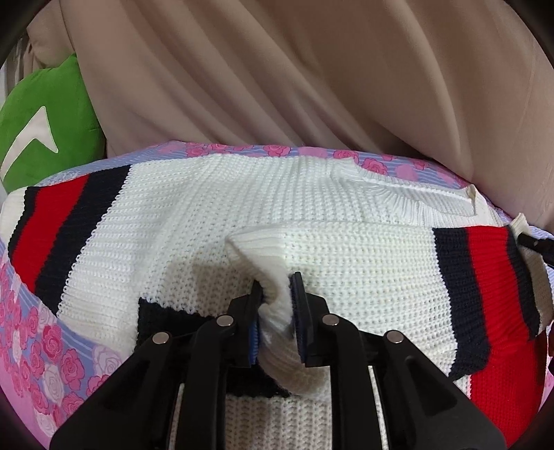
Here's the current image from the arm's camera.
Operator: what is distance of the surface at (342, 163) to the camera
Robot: 17.8 cm.
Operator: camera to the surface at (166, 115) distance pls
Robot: 21.9 cm.
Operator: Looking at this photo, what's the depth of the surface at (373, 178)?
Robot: 17.6 cm.
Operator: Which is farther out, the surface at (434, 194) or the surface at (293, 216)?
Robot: The surface at (434, 194).
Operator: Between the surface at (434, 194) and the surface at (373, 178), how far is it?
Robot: 6.8 cm.
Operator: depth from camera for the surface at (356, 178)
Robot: 16.9 cm.
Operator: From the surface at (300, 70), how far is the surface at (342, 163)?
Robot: 10.6 cm.
